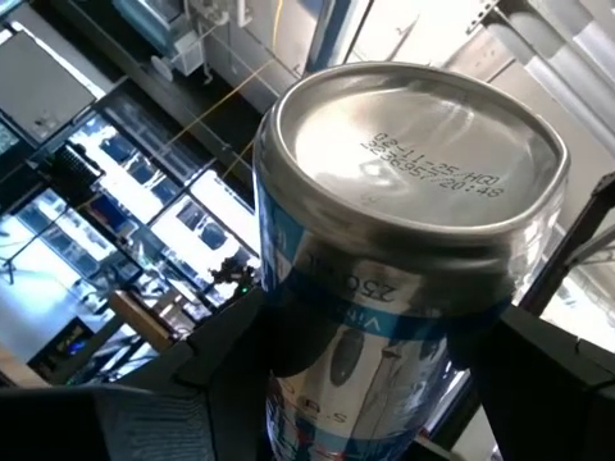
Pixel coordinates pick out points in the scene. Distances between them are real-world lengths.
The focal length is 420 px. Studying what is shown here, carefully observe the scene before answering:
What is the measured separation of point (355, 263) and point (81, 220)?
4.166 metres

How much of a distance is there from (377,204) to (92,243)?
4.119m

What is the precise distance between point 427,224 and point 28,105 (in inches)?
175.00

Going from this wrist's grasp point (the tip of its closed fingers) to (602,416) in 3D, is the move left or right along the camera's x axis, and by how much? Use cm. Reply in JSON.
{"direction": "right", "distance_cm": 2.4}

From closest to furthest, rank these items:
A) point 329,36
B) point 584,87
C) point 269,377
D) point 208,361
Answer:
point 208,361, point 269,377, point 584,87, point 329,36

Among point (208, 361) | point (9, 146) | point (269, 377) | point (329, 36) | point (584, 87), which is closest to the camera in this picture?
point (208, 361)

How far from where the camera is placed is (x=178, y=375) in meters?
0.063

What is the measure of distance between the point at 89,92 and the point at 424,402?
4.349 m

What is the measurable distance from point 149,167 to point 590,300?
4.063 meters

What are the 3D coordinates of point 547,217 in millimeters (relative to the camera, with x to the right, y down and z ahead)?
(40, -2, 66)

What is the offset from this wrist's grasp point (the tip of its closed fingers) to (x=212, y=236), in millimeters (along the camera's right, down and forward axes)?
(-907, 36, 3859)

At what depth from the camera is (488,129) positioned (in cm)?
8.0

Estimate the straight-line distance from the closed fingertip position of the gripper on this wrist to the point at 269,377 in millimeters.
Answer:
31

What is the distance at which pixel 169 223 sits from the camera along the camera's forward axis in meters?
3.908

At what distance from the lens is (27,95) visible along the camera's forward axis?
366.7 centimetres

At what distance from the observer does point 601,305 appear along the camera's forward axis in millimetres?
3231

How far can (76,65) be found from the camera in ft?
12.717

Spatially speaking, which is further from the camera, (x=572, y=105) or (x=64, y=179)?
(x=64, y=179)

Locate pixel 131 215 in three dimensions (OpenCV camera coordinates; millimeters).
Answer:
(-1571, -131, 3805)

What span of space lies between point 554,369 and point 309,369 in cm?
4.5

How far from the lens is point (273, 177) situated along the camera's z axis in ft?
0.224

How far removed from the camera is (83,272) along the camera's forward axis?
3.699 metres

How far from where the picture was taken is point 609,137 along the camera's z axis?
1.949m

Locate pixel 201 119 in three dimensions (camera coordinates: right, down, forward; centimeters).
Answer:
(-101.3, -106.9, 407.7)

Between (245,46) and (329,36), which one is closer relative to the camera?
(329,36)

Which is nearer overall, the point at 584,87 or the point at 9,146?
the point at 584,87

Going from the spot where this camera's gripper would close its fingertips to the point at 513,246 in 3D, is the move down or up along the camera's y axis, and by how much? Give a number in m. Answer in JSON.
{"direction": "up", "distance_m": 0.018}
